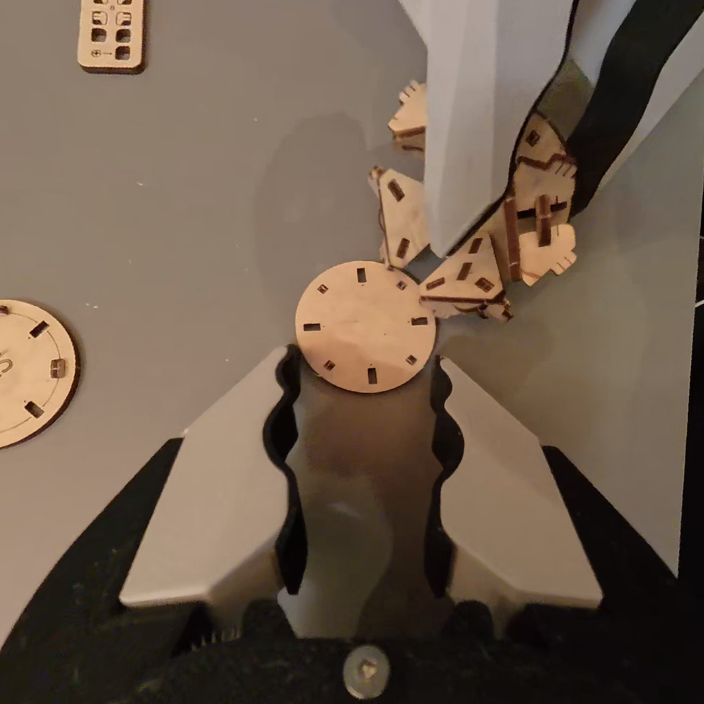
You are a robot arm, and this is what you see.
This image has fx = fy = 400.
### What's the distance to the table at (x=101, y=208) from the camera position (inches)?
About 6.7 in from the camera.

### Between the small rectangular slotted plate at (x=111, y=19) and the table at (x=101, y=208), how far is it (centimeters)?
9.0 cm

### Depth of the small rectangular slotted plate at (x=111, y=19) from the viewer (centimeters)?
The small rectangular slotted plate at (x=111, y=19) sits about 19.7 cm away.

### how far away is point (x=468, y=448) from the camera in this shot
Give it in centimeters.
Depth: 8.9 cm.

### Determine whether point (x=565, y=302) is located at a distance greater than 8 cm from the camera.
Yep

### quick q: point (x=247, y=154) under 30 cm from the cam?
Yep

